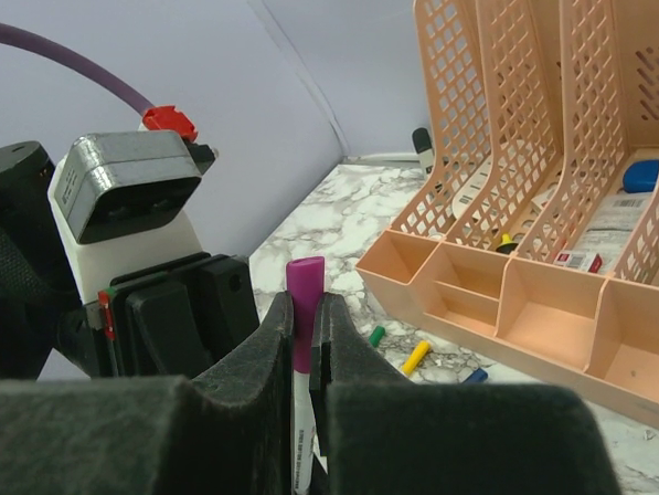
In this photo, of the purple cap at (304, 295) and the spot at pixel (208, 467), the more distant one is the purple cap at (304, 295).
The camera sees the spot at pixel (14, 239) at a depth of 0.20m.
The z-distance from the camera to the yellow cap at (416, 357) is 0.46m.
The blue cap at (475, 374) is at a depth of 0.42m.
